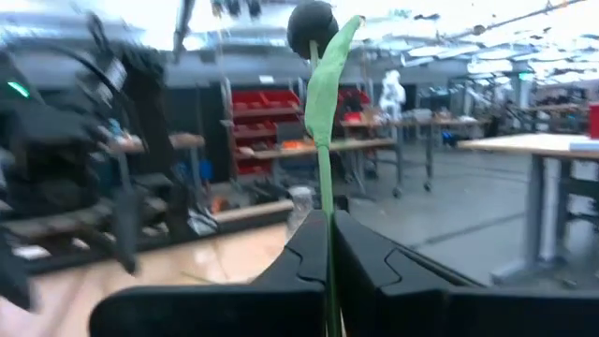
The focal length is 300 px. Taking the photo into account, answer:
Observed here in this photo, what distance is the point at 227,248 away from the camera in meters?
0.657

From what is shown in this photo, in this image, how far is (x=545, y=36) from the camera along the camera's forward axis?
4.577 metres

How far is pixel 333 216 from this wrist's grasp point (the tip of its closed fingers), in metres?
0.011

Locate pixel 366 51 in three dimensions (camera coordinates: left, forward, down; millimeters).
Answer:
(-1081, 4954, -1942)

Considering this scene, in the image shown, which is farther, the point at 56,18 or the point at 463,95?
the point at 463,95

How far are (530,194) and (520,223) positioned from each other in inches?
41.57

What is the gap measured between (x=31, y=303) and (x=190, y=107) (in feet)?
14.706

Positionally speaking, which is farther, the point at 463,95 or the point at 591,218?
the point at 463,95

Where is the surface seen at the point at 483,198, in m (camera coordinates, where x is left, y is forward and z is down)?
(-2.156, 3.537, 0.343)

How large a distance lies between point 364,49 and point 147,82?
493.3 cm

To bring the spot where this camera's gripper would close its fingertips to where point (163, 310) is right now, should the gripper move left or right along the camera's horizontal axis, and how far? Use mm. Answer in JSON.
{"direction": "left", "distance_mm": 26}

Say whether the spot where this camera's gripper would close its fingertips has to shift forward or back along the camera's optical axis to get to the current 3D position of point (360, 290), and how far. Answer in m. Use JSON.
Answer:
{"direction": "back", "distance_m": 0.040}

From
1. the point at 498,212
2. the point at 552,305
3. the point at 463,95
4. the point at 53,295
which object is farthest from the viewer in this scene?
the point at 463,95

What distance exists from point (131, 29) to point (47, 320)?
4.497 metres

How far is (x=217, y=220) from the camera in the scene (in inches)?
30.59

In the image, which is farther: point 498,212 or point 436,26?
point 436,26

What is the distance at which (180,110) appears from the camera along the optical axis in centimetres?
428.5

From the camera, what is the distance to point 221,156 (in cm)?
451.6

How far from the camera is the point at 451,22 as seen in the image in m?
4.751

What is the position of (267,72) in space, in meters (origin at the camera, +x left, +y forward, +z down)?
(0.522, 4.681, -1.511)

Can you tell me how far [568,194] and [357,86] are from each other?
3.348m

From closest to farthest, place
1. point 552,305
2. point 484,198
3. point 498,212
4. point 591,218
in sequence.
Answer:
point 552,305 → point 591,218 → point 498,212 → point 484,198

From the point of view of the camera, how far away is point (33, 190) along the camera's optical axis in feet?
0.766

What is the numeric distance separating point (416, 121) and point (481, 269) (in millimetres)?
2179

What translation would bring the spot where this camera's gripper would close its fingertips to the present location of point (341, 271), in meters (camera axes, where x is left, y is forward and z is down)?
(-0.001, -0.022, 0.011)

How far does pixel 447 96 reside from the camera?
16.225ft

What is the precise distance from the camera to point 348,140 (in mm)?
3843
